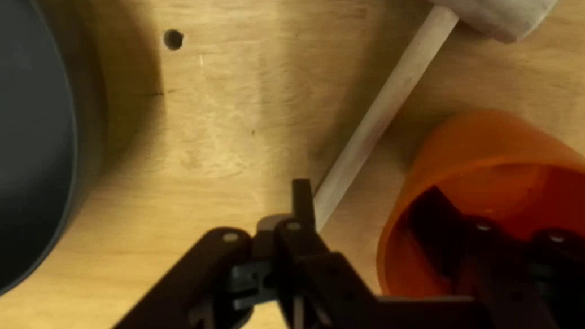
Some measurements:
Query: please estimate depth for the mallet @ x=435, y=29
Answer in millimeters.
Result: about 181 millimeters
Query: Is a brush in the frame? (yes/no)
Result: no
